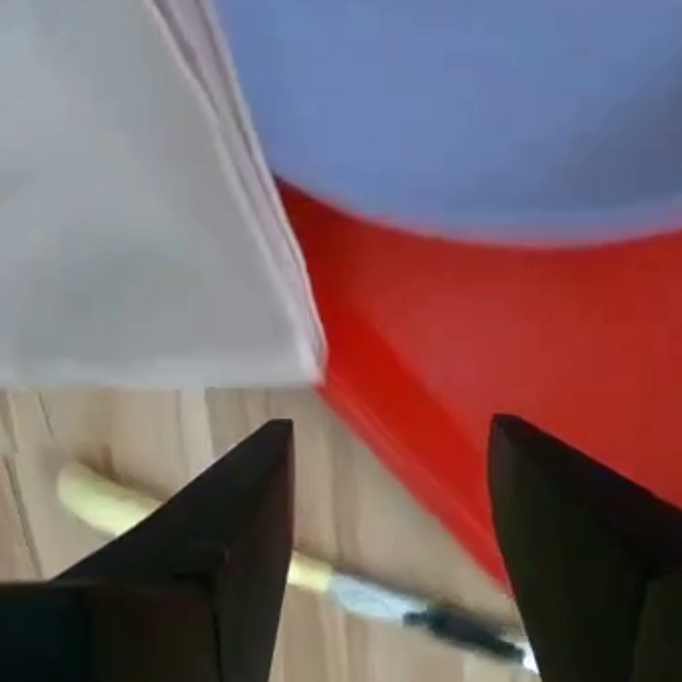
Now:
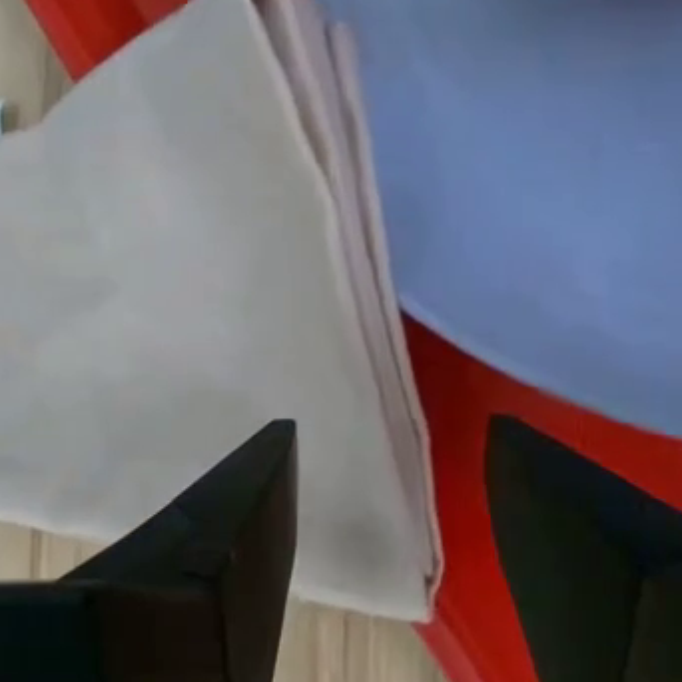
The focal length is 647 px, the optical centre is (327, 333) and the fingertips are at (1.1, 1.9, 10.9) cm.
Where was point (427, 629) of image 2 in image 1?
[325, 391]
